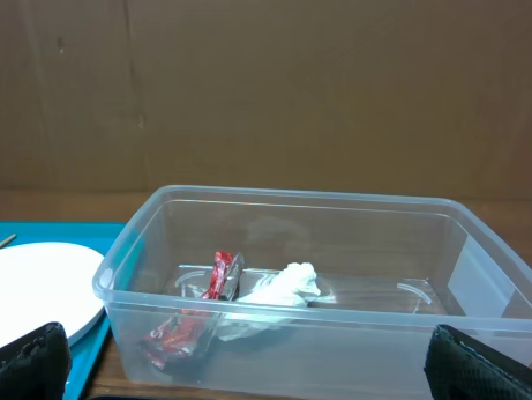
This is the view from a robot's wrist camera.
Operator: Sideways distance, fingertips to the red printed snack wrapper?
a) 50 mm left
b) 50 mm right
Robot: a) 50 mm left
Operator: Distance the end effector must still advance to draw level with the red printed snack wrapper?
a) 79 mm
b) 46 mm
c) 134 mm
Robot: c) 134 mm
